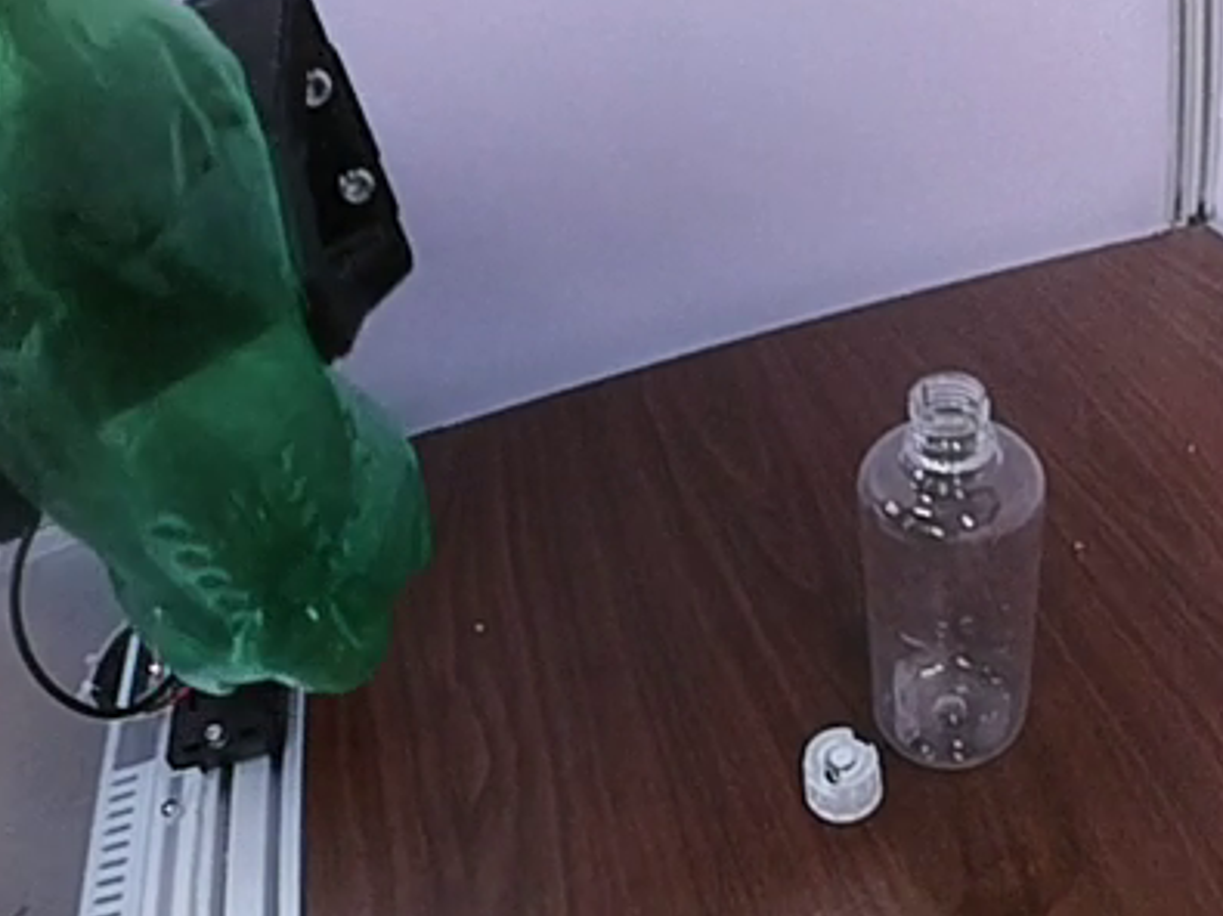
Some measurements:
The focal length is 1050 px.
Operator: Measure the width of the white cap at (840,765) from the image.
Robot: Somewhere near 1.3 inches.
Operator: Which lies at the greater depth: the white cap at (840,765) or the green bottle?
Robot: That would be the white cap.
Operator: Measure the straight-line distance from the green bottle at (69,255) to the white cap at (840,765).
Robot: approx 14.5 inches
